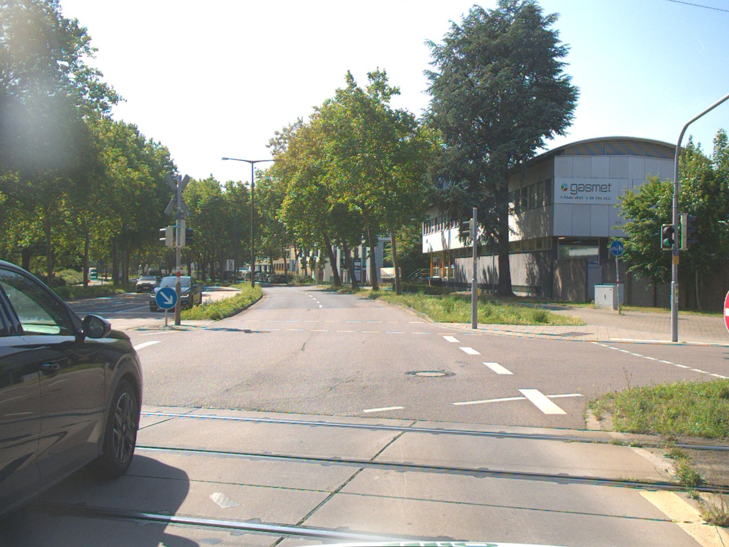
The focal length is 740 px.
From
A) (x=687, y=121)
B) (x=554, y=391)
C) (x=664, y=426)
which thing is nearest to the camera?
(x=664, y=426)

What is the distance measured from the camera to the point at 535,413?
8144 mm

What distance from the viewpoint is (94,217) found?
218 ft

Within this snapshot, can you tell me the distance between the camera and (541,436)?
23.2ft

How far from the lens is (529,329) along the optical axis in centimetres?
2045

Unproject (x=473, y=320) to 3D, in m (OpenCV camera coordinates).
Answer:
(3.19, 1.32, 21.41)

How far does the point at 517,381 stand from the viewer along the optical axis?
10325 millimetres

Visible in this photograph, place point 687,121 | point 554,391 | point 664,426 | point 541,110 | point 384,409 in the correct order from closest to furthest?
point 664,426 → point 384,409 → point 554,391 → point 687,121 → point 541,110

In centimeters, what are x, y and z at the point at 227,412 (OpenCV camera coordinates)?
(-154, 149, 836)

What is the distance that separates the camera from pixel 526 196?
4374 centimetres

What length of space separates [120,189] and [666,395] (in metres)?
51.1

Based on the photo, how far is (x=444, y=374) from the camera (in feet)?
35.8

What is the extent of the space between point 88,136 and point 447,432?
40.0 metres

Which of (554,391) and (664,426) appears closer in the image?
(664,426)

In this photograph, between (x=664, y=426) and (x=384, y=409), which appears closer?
(x=664, y=426)

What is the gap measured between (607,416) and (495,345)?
304 inches

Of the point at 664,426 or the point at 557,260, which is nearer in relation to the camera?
the point at 664,426

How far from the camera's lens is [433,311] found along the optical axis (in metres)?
25.5

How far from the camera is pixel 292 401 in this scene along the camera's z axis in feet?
29.2

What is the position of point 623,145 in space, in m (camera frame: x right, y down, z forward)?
(16.16, -7.62, 45.07)

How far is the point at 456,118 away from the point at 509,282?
10.6m

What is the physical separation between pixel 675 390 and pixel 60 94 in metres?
42.4

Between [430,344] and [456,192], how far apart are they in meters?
28.5
